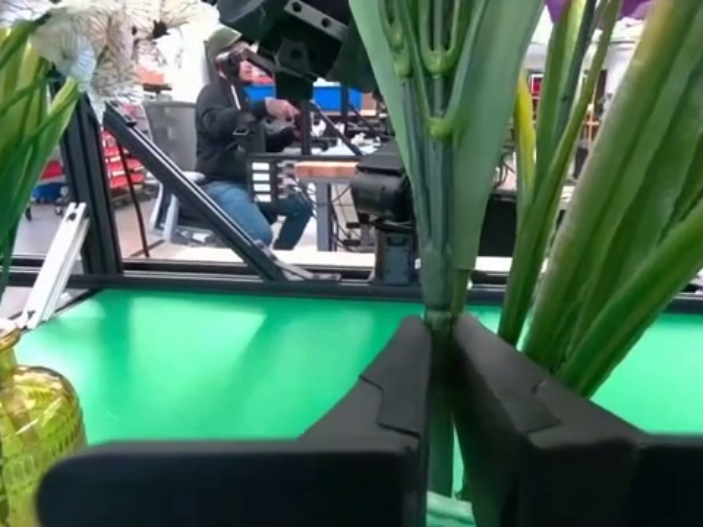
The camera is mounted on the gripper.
Query: I want to know how far pixel (191, 303) is from the camera.
Result: About 22.0 in
Query: Tell me the distance between the camera and pixel (112, 22).
Result: About 5.6 in
Query: Camera-wise, pixel (583, 245) or pixel (696, 349), which is closer?
Result: Pixel (583, 245)
Query: Which is closer to the camera if you compare pixel (98, 125) and pixel (211, 265)?
Result: Pixel (98, 125)
Query: What's the z-distance of pixel (116, 207) from the camera?
Result: About 23.8 in
Query: How far apart are pixel (112, 22) and pixel (211, 265) in real space, point to point?
Result: About 20.5 in
